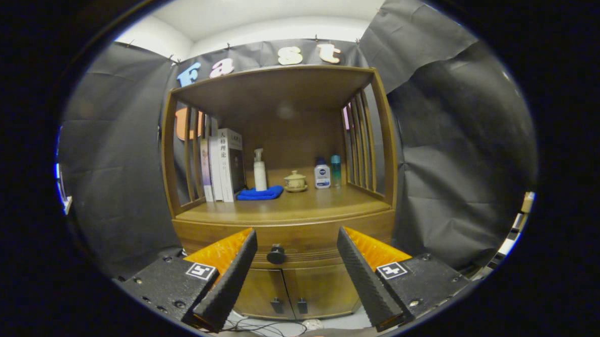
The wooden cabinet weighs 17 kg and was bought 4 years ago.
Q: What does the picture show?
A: It shows a gripper in front of a wooden cabinet with books and small household items on its open shelf.
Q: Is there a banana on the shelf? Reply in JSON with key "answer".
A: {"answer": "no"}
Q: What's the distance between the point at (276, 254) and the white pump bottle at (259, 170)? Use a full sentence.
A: The direct distance between the point at (276, 254) and the white pump bottle at (259, 170) works out to 40.6 centimetres.
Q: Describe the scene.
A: A wide-angle view shows a wooden cabinet with an open shelf holding books, bottles, a lidded cup and a blue cloth. Dark sheets hang around it, with colorful letters above. Two gripper fingers with orange parts reach in from the bottom.
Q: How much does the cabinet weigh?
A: The cabinet weighs 17 kg.
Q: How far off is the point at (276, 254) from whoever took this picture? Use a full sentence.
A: The distance from the camera to the point at (276, 254) is 26.0 centimetres.
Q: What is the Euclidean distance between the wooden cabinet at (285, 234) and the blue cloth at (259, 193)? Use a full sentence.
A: The estimated distance from the blue cloth at (259, 193) to the wooden cabinet at (285, 234) is 23.7 centimetres.
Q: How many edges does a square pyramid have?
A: Eight edges
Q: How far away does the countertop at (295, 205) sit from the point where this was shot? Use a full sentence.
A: The countertop at (295, 205) lies at roughly 43.3 centimetres from the camera.
